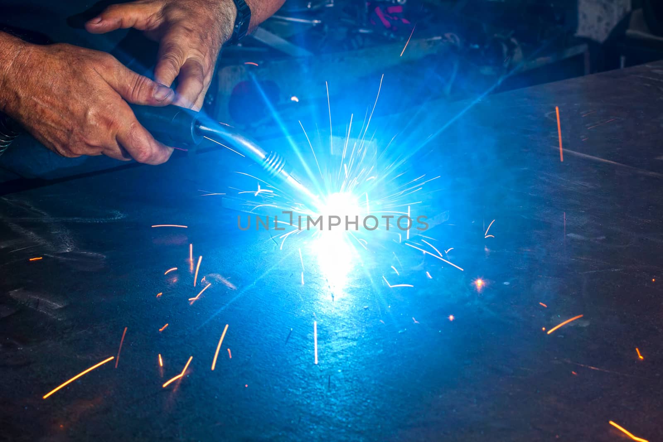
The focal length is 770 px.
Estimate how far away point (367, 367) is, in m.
0.594
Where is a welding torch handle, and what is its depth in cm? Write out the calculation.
Location: (170, 124)
Opposite edges: (129, 105), (202, 137)
Span in pixels = sqrt((202 - 129)^2 + (137 - 105)^2) = 80 px
True span: about 8.5 cm
Distance from the camera = focal length * true span / span in pixels = 770 * 8.5 / 80 = 81.8 cm
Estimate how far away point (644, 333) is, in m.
0.622
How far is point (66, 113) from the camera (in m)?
0.844
